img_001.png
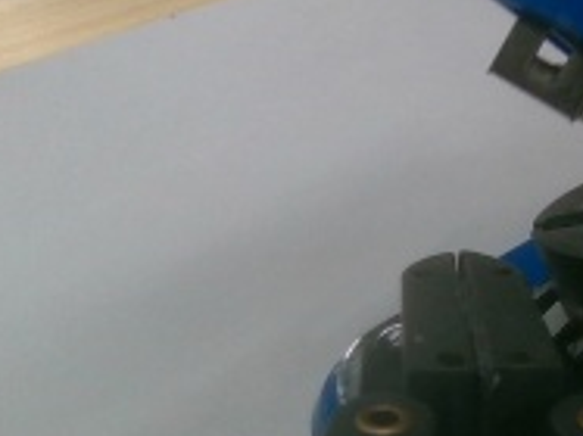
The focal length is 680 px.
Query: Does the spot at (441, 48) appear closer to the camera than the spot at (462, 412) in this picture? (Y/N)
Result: N
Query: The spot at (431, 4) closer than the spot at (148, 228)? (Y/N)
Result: N
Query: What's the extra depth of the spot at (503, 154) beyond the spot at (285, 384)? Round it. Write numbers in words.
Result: five centimetres
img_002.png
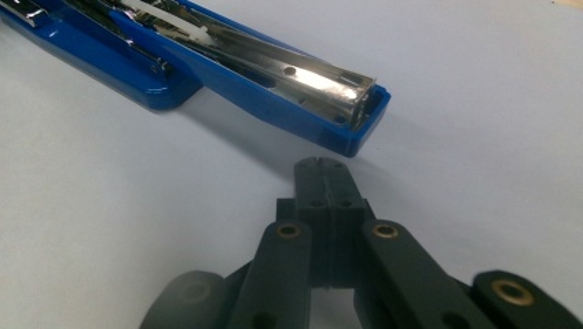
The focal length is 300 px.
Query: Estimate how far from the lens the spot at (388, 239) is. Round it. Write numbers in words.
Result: seven centimetres
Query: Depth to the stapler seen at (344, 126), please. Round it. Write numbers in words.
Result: nine centimetres
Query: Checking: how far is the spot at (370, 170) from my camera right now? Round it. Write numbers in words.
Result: twelve centimetres
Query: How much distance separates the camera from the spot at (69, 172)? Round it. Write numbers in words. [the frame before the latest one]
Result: twenty centimetres
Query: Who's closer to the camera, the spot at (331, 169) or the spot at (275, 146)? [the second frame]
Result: the spot at (331, 169)
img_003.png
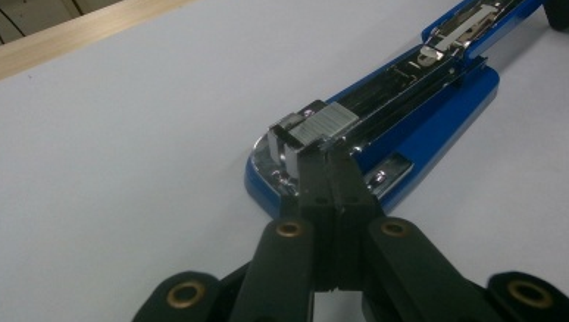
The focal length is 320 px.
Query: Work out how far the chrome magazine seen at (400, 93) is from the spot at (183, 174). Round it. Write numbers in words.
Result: ten centimetres
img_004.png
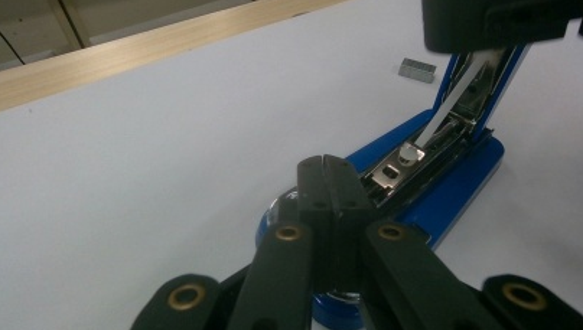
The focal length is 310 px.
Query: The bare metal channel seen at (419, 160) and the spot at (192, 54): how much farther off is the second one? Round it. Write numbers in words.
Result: eleven centimetres
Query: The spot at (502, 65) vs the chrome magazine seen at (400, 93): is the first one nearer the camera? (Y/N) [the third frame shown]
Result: N
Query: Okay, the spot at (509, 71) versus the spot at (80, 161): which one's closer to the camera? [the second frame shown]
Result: the spot at (80, 161)
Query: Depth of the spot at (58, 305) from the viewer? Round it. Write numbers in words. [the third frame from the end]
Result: nine centimetres
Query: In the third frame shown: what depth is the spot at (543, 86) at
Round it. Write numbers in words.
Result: sixteen centimetres
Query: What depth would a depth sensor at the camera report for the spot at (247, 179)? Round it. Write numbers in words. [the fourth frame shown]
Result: sixteen centimetres
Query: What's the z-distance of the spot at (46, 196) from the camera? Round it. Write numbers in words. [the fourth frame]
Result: fifteen centimetres
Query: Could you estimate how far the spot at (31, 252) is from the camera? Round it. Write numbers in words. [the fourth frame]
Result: thirteen centimetres
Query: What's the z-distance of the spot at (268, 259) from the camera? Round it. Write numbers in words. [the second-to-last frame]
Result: six centimetres
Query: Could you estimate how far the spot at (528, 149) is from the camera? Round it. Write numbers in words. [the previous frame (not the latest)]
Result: fourteen centimetres
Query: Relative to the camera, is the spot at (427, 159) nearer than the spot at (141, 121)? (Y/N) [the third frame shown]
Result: Y
